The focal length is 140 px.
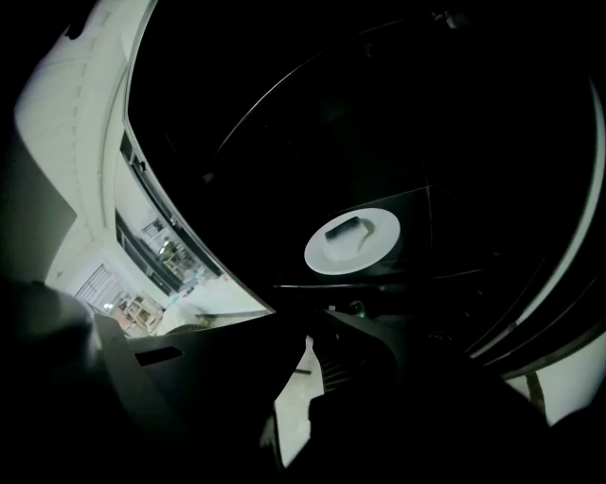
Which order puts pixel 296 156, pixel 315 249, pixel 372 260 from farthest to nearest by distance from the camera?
pixel 296 156, pixel 315 249, pixel 372 260

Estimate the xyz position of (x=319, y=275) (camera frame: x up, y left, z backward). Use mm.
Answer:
(-49, -13, -192)

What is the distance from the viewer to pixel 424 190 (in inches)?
10.04

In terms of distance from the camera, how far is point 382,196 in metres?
0.29

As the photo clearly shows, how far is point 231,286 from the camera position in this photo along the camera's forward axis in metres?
0.98

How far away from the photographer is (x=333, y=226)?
0.24 metres

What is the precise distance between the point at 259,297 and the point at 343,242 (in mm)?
154

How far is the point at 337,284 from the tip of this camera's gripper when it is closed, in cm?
7.9

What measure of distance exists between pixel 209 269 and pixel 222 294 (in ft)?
1.15

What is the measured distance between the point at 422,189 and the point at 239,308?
1.39 m

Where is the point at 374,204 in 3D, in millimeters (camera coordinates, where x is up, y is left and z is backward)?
(80, -146, -302)

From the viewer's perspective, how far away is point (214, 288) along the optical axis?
1.07 metres

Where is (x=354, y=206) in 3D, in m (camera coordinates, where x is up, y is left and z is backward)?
(0.077, -0.103, -0.318)

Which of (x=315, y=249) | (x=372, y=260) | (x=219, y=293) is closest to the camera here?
(x=372, y=260)

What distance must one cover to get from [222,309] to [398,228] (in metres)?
1.58

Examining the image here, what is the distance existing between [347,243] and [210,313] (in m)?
1.90

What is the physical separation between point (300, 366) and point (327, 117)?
3.316ft

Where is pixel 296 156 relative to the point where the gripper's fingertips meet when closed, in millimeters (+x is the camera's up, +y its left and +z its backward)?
(242, 23, -190)

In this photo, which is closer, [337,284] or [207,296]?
[337,284]

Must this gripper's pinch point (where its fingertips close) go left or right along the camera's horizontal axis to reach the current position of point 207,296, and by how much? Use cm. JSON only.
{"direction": "left", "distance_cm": 94.9}

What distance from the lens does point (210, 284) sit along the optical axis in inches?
43.99

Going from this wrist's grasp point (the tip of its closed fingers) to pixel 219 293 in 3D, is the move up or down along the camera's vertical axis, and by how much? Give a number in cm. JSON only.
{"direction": "down", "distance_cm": 39.9}

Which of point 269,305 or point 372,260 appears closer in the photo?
point 372,260

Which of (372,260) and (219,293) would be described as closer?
(372,260)

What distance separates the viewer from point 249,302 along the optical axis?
3.213ft

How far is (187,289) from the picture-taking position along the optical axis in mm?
1492

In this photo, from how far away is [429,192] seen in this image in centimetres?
25.2
